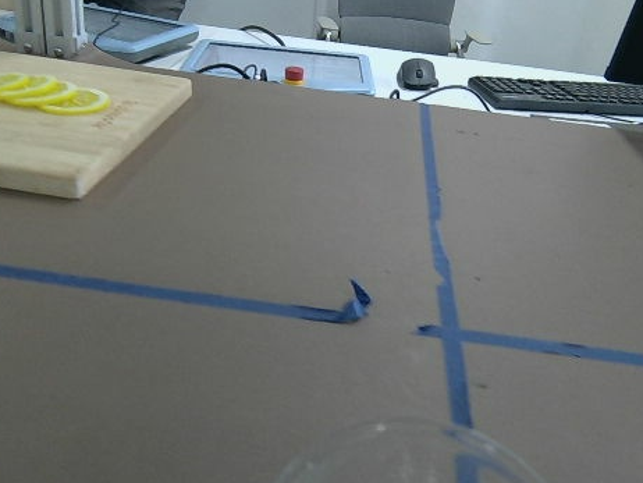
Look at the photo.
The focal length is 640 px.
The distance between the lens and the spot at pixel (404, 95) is 105.5 centimetres.
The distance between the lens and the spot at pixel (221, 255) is 38.7 centimetres.
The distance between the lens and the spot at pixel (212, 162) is 49.9 centimetres.
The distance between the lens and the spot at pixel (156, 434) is 26.7 centimetres.
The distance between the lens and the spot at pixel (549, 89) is 112.0 centimetres.
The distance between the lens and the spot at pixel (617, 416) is 30.1 centimetres.
